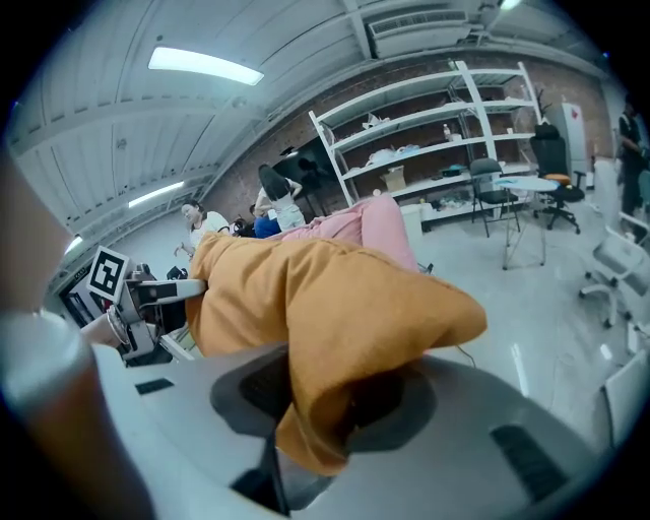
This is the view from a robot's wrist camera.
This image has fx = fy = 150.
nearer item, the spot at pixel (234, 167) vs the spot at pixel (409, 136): The spot at pixel (409, 136).
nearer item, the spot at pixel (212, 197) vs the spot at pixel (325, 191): The spot at pixel (325, 191).
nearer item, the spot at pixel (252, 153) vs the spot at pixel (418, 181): The spot at pixel (418, 181).
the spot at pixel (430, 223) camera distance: 1.95 m.
